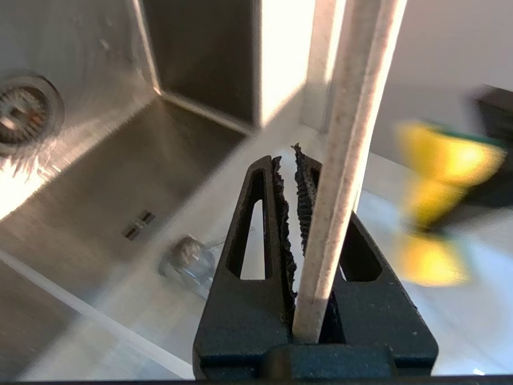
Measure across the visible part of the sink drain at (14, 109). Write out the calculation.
True span ≈ 9.3 cm
Endpoints: (2, 80), (30, 144)
Apparent span = √((30 − 2)² + (144 − 80)²) = 70 px
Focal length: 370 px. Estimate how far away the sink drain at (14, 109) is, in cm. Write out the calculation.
Distance from the camera = focal length × true span ÷ apparent span = 370 × 9.3 ÷ 70 = 49.2 cm
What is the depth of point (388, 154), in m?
0.74
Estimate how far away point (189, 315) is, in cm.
52.7
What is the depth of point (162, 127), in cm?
63.3
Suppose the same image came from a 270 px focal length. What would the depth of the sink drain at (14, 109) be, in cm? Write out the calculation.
Distance from the camera = focal length × true span ÷ apparent span = 270 × 9.3 ÷ 70 = 35.9 cm
